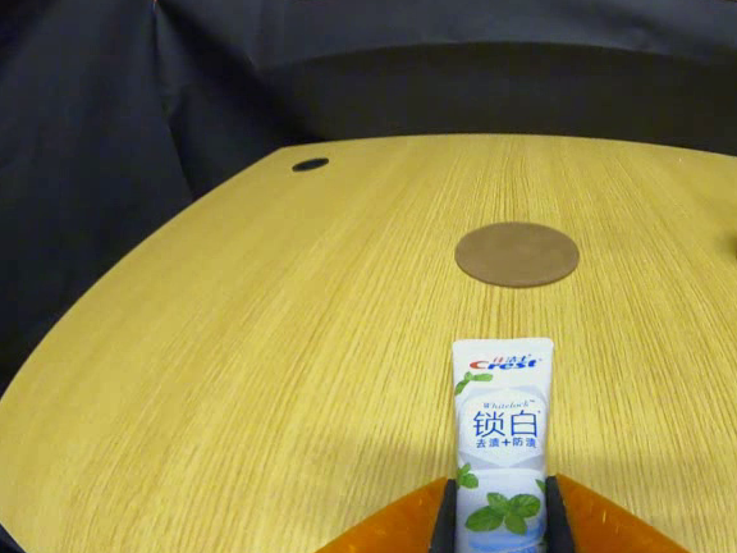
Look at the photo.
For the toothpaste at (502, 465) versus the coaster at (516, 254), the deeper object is the coaster.
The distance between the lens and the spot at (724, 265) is 9 in.
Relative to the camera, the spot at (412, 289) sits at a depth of 11 in.
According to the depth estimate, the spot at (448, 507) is 4 in from the camera.
